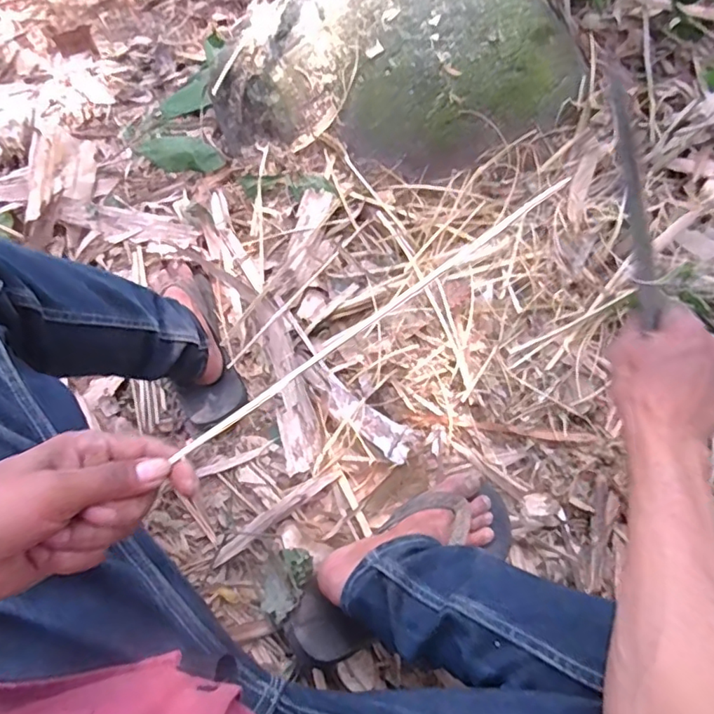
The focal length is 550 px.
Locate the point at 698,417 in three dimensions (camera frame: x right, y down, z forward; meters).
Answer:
(0.227, 0.040, 0.361)

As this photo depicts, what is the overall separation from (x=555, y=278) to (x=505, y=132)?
8.57 inches

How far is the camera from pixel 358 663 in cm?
54.6

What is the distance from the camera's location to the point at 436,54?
72.9cm

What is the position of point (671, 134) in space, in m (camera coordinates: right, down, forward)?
(0.452, -0.320, 0.783)

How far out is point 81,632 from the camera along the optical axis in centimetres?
33.5

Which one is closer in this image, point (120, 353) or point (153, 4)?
point (120, 353)

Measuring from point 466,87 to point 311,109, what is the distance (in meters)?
0.223

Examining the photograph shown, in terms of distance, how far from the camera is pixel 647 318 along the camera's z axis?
404 millimetres

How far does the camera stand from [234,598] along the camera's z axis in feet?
1.980

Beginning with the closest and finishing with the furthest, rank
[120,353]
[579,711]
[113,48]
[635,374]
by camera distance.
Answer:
[579,711]
[635,374]
[120,353]
[113,48]

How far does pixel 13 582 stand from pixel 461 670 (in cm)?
31.9

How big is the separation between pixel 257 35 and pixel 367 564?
761 mm

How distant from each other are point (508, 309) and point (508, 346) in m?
0.050

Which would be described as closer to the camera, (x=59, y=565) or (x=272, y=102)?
(x=59, y=565)

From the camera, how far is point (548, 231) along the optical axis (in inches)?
29.14

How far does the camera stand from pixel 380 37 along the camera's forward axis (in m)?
0.750

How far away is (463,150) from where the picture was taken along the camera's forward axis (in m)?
0.751

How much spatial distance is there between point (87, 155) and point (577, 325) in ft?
2.838

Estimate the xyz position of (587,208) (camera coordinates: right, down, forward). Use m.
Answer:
(0.315, -0.203, 0.746)

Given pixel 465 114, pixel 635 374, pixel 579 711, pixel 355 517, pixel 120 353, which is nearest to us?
pixel 579 711

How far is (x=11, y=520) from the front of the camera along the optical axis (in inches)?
9.82

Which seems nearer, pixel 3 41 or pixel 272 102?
pixel 272 102
